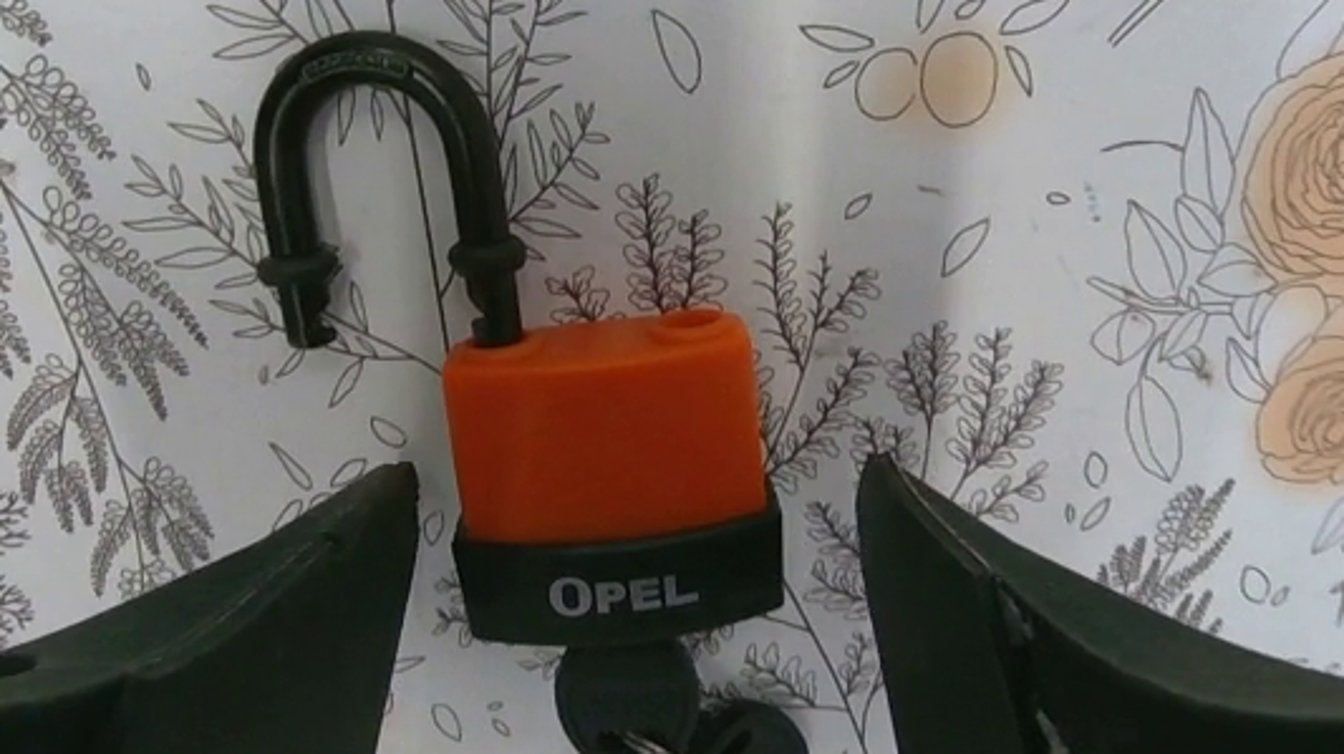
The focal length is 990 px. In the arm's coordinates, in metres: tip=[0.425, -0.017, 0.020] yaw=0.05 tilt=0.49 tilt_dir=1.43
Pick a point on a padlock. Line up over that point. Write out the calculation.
Padlock: pixel (621, 510)
Where the gripper would land: (637, 478)
Offset right in the picture ≈ -0.004 m
Offset up in the picture ≈ 0.005 m (measured in the arm's xy plane; from this camera angle, the point appears below the landing spot)
Picture right, in the arm's axes = (cos(yaw), sin(yaw)) = (cos(0.05), sin(0.05)) = (0.999, 0.050)
Picture up, in the arm's axes = (-sin(yaw), cos(yaw)) = (-0.050, 0.999)
Move = offset right × picture right + offset up × picture up = -0.004 × (0.999, 0.050) + 0.005 × (-0.050, 0.999) = (-0.004, 0.005) m
New position = tip + move = (0.425, -0.017) + (-0.004, 0.005) = (0.421, -0.012) m
Length of the move = √((-0.004)² + 0.005²) = 0.006 m
Lined up before moving (within 0.02 m)? 0.006 < 0.02, so yes
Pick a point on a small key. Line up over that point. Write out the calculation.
Small key: pixel (750, 742)
Where the gripper would land: (637, 478)
Offset right in the picture ≈ 0.019 m
Offset up in the picture ≈ -0.052 m
Picture right, in the arm's axes = (cos(yaw), sin(yaw)) = (cos(0.05), sin(0.05)) = (0.999, 0.050)
Picture up, in the arm's axes = (-sin(yaw), cos(yaw)) = (-0.050, 0.999)
Move = offset right × picture right + offset up × picture up = 0.019 × (0.999, 0.050) + (-0.052) × (-0.050, 0.999) = (0.022, -0.051) m
New position = tip + move = (0.425, -0.017) + (0.022, -0.051) = (0.447, -0.068) m
Length of the move = √(0.022² + (-0.051)²) = 0.056 m
Lined up before moving (within 0.02 m)? 0.056 ≥ 0.02, so no
